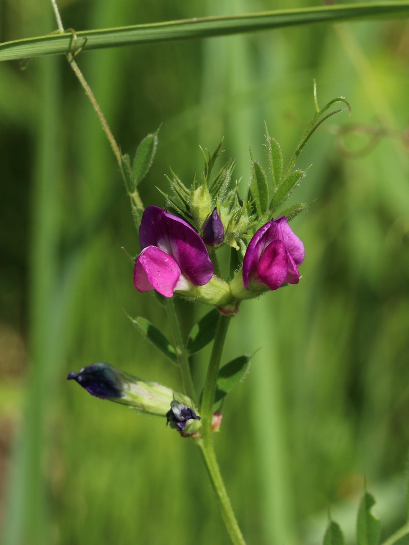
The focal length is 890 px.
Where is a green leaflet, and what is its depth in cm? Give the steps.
Pixel: (258, 189)
Edge pixels: (250, 151), (261, 217)
Size in pixels = sqrt((261 - 250)^2 + (217 - 151)^2) = 67 px
Actual size ≈ 1.1 cm
Distance from the camera = focal length * actual size / size in pixels = 890 * 1.1 / 67 = 14.6 cm
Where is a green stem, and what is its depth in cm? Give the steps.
Pixel: (213, 379)
Edge pixels: (204, 444), (221, 315)
Size in pixels = sqrt((221 - 204)^2 + (444 - 315)^2) = 130 px
Actual size ≈ 2.1 cm
Distance from the camera = focal length * actual size / size in pixels = 890 * 2.1 / 130 = 14.4 cm
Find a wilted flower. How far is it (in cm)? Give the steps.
Pixel: (126, 389)
Edge pixels: (70, 373), (187, 404)
Size in pixels = sqrt((187 - 70)^2 + (404 - 373)^2) = 121 px
Actual size ≈ 2.1 cm
Distance from the camera = focal length * actual size / size in pixels = 890 * 2.1 / 121 = 15.4 cm
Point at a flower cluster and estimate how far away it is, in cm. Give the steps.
Pixel: (196, 265)
Edge pixels: (138, 256), (302, 261)
Size in pixels = sqrt((302 - 138)^2 + (261 - 256)^2) = 164 px
Actual size ≈ 2.6 cm
Distance from the camera = focal length * actual size / size in pixels = 890 * 2.6 / 164 = 14.1 cm
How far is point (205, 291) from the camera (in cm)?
14.3
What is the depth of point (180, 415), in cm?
14.3
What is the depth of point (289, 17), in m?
0.166
